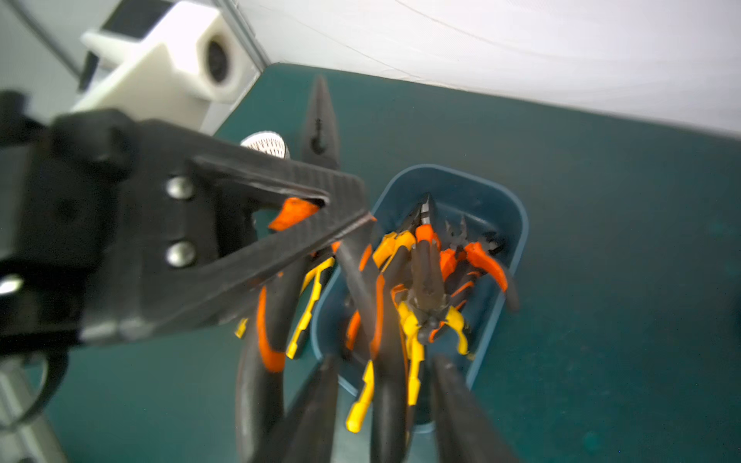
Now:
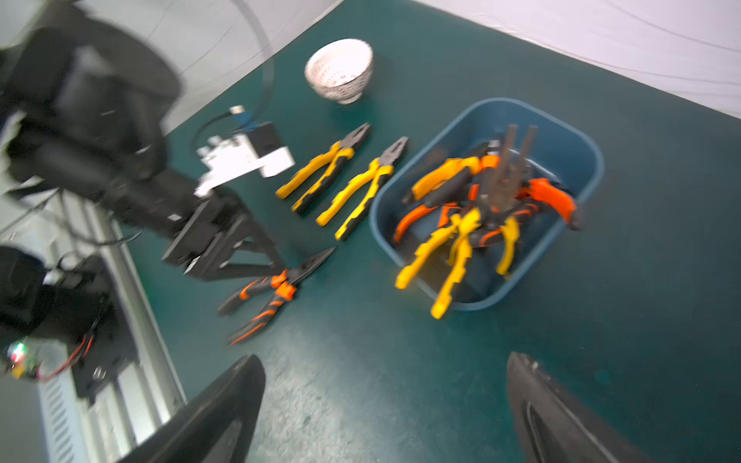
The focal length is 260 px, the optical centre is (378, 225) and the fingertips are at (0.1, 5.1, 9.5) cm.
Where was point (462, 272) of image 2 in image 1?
[418, 384]
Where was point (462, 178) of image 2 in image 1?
[400, 258]
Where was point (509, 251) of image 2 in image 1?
[461, 337]
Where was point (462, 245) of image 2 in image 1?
[413, 345]
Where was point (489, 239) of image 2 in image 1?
[436, 333]
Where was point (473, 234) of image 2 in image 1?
[420, 334]
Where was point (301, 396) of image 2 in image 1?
out of view
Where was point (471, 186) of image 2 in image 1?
[412, 265]
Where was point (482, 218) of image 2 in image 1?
[421, 322]
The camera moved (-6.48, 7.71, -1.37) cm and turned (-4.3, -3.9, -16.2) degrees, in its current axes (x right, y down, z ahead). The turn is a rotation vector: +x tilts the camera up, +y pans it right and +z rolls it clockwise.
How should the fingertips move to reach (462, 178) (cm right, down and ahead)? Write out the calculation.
Match in image 1: (400, 258)
Lens distortion: small
With the camera's turn undone = (400, 258) rotated by (4.3, 3.9, 16.2) degrees = (410, 246)
Parallax in y = 246 - 178 = 68 px
Pixels from centre = 246 - 225 = 21 px
Depth = (focal length × move down - pixels from centre × move ahead) / parallax = (260 × 7.71 - 21 × (-1.37)) / 68 = (2004.6 - (-28.77)) / 68 = 2033.37 / 68 = 29.9 cm
Right of the camera ≈ 9.7 cm
Down from the camera ≈ -5.1 cm
From the fingertips = (right, down, depth) - fingertips = (9.7, -5.1, 29.9) - (0.1, 5.1, 9.5) = (9.6, -10.2, 20.4) cm
Between the fingers? no
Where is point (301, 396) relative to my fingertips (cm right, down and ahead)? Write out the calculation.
Match in image 1: out of view, so can't triangulate
Depth ≈ 28.7 cm
Right of the camera ≈ -8.5 cm
Down from the camera ≈ 17.6 cm
From the fingertips = (right, down, depth) - fingertips = (-8.5, 17.6, 28.7) - (0.1, 5.1, 9.5) = (-8.6, 12.5, 19.2) cm
Between the fingers? no
